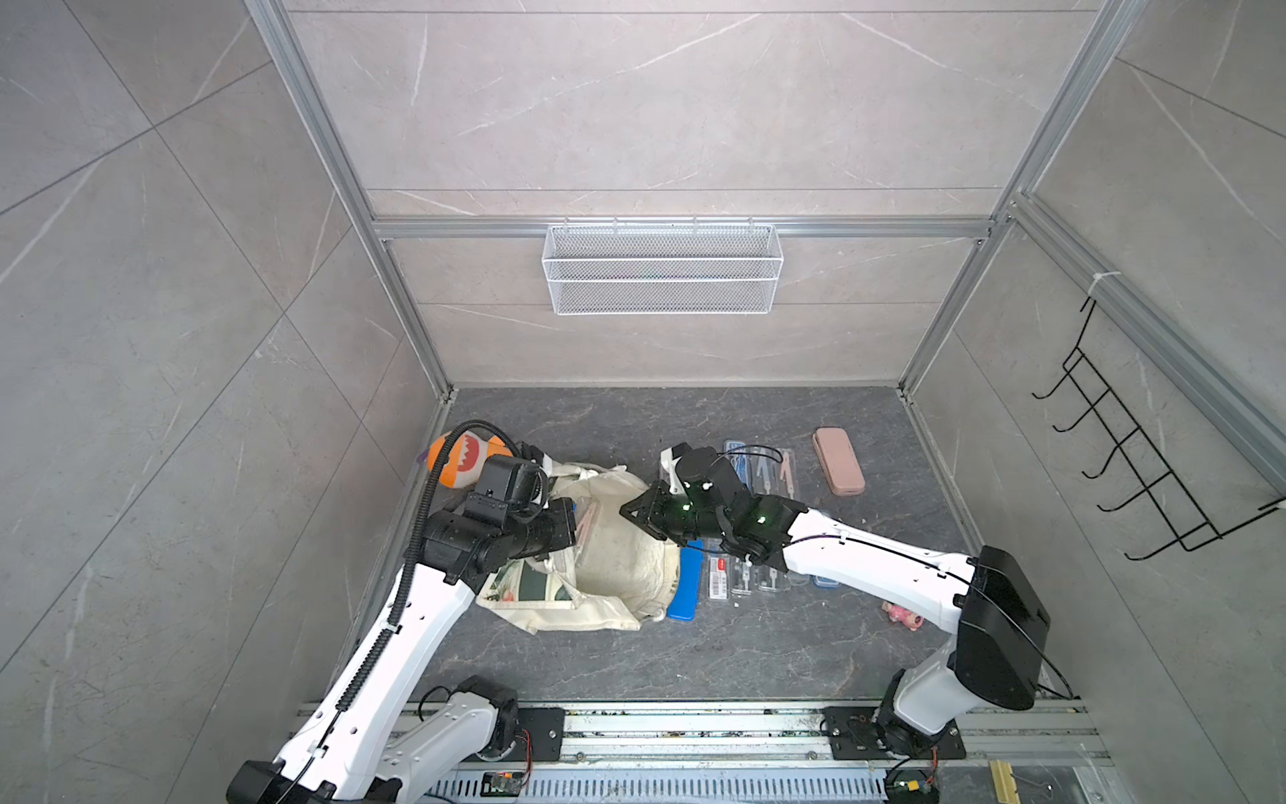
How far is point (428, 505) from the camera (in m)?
0.502
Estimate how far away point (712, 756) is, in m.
0.743
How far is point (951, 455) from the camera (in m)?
1.114
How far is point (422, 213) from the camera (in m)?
0.925
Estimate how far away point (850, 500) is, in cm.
102.6
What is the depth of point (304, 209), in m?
0.811
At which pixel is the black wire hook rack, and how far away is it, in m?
(1078, 370), 0.788 m
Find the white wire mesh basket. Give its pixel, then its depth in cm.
(696, 262), 92.5 cm
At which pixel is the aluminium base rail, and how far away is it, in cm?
(996, 735), 76.4 cm
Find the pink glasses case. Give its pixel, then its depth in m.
(844, 474), 1.044 m
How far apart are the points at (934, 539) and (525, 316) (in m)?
0.982
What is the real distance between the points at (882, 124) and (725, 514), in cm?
71.0
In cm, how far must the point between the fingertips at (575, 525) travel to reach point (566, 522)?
11.0
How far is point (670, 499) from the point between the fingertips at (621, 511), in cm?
11.0
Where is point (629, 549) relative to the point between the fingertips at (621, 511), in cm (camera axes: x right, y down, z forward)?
0.7, 9.1, 12.4
